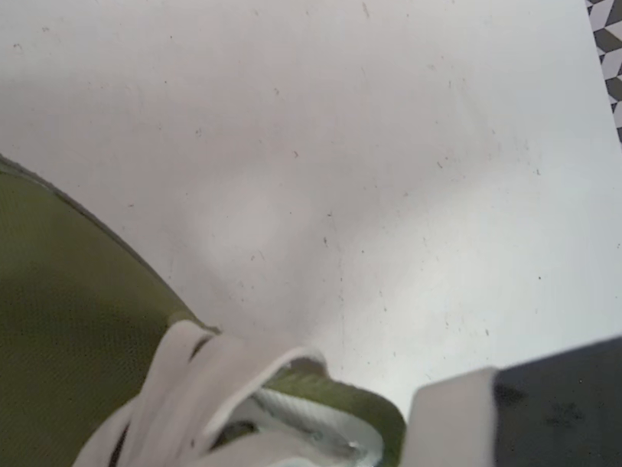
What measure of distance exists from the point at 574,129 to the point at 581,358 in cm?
48.0

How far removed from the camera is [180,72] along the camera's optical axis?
0.783ft

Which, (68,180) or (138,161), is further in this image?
(138,161)

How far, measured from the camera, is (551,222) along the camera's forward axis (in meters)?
0.48

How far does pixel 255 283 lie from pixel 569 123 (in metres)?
0.37

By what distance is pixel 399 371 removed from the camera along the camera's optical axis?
33.1 cm

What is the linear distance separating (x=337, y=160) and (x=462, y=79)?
0.500 ft

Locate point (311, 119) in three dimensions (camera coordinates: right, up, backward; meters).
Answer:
(-0.001, 0.061, -0.300)

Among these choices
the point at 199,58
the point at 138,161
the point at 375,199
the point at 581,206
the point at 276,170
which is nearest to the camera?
the point at 138,161

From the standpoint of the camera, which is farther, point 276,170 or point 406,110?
point 406,110

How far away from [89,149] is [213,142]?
6.7cm

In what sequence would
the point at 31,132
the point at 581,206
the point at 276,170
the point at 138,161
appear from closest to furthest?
1. the point at 31,132
2. the point at 138,161
3. the point at 276,170
4. the point at 581,206

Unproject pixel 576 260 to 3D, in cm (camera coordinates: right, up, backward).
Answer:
(20.9, -1.6, -50.6)

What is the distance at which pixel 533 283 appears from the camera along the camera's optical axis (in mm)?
451

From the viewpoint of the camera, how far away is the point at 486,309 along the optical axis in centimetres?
40.2

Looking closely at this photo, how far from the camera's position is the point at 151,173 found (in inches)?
8.81

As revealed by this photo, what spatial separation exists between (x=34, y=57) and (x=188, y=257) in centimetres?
10.7

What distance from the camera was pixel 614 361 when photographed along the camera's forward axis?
0.09m

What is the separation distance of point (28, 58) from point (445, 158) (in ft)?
0.93

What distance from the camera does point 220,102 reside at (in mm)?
255

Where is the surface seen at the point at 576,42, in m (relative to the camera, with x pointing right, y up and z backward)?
(0.237, 0.171, -0.547)

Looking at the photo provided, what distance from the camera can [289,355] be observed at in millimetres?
95
